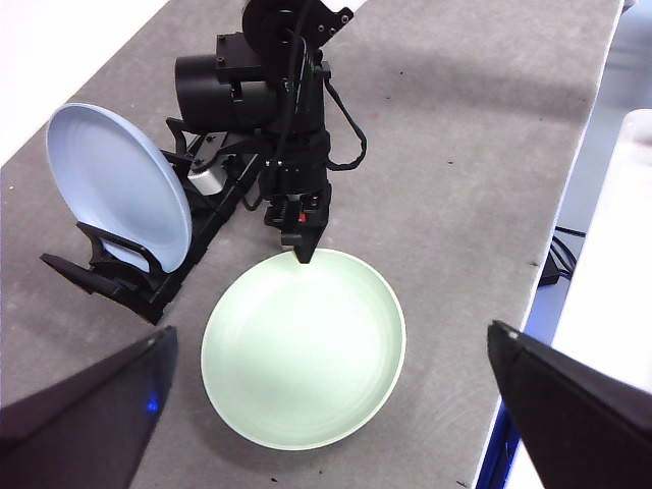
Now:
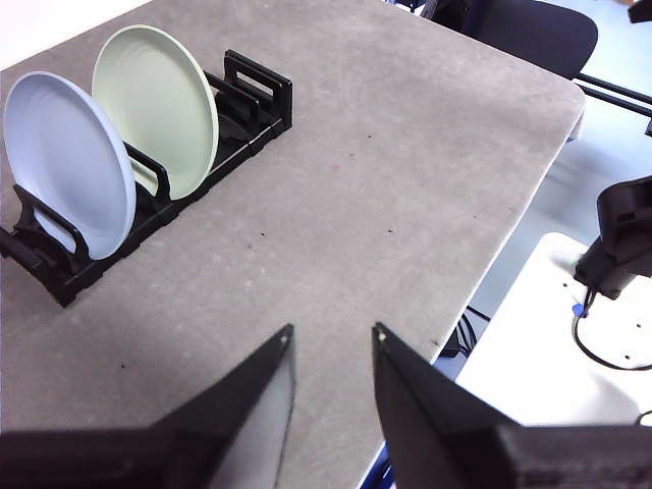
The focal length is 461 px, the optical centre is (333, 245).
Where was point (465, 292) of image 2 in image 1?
[552, 202]
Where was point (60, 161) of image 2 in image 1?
[111, 188]
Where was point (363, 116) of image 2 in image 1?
[389, 55]
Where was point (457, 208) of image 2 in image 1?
[519, 116]
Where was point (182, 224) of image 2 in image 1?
[240, 216]
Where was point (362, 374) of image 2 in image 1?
[461, 316]
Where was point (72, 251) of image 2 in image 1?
[147, 270]
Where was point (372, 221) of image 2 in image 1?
[428, 158]
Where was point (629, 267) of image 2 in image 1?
out of view
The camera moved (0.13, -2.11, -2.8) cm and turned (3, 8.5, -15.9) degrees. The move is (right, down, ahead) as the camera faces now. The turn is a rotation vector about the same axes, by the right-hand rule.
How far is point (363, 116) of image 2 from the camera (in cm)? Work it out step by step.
In image 1: (389, 55)
Lens distortion: small
Corrected for the turn = (389, 55) rotated by (-3, -8.5, 15.9) degrees = (366, 97)
Shift in y = 97 - 116 = -19 px
Pixels from centre = 97 - 245 = -148 px
Depth = (focal length · move down - pixels from centre · move ahead) / shift = (461 · (-2.11) - (-148) · (-2.8)) / (-19) = (-972.71 - 414.4) / (-19) = -1387.11 / (-19) = 73.0 cm
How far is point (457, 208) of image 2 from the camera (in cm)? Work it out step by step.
In image 1: (519, 116)
Lens distortion: small
Corrected for the turn = (519, 116) rotated by (-3, -8.5, 15.9) degrees = (466, 190)
Shift in y = 190 - 208 = -18 px
Pixels from centre = 190 - 245 = -55 px
Depth = (focal length · move down - pixels from centre · move ahead) / shift = (461 · (-2.11) - (-55) · (-2.8)) / (-18) = (-972.71 - 154) / (-18) = -1126.71 / (-18) = 62.6 cm
